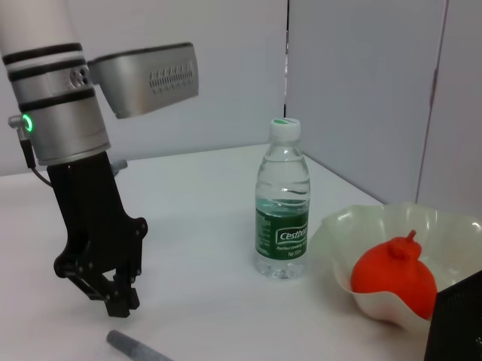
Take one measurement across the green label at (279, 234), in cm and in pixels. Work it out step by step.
True size ≈ 5.5 cm
Opposite edges: (256, 234), (306, 236)
Size in pixels = √((306 − 256)² + (236 − 234)²) = 50 px
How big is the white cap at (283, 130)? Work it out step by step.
True size ≈ 2.9 cm
Opposite edges: (270, 130), (300, 130)
Size in pixels = 300 − 270 = 30 px
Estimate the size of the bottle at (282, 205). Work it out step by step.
True size ≈ 17.9 cm
Opposite edges: (279, 278), (286, 118)
Size in pixels = √((286 − 279)² + (278 − 118)²) = 160 px
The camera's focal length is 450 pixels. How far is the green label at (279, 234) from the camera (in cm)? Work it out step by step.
Depth = focal length × true size ÷ size in pixels = 450 × 5.5 ÷ 50 = 49.5 cm
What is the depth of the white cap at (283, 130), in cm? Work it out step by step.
Depth = focal length × true size ÷ size in pixels = 450 × 2.9 ÷ 30 = 43.5 cm
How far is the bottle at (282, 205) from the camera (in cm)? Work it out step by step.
Depth = focal length × true size ÷ size in pixels = 450 × 17.9 ÷ 160 = 50.3 cm
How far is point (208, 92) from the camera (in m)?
0.89
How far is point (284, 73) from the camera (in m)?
0.92
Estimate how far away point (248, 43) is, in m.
0.88
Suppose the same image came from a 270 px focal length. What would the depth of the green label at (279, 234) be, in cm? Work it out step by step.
Depth = focal length × true size ÷ size in pixels = 270 × 5.5 ÷ 50 = 29.7 cm
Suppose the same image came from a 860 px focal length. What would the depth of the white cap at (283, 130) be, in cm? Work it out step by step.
Depth = focal length × true size ÷ size in pixels = 860 × 2.9 ÷ 30 = 83.1 cm
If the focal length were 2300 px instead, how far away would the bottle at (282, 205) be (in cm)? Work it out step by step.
Depth = focal length × true size ÷ size in pixels = 2300 × 17.9 ÷ 160 = 257.3 cm
